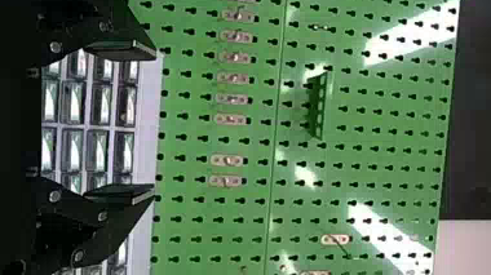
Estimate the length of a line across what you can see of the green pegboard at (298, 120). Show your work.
Physical span ~ 85.1 cm
Edge pixels: (160, 120), (447, 120)
Span in the image = 447 - 160 = 287 px
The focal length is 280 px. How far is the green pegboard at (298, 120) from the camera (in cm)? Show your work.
Distance from the camera = focal length * physical span / span in the image = 280 * 85.1 / 287 = 83.0 cm
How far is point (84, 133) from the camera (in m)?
0.539
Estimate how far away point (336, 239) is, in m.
0.831
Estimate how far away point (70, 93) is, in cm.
52.0
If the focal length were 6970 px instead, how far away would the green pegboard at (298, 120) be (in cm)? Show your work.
Distance from the camera = focal length * physical span / span in the image = 6970 * 85.1 / 287 = 2066.7 cm
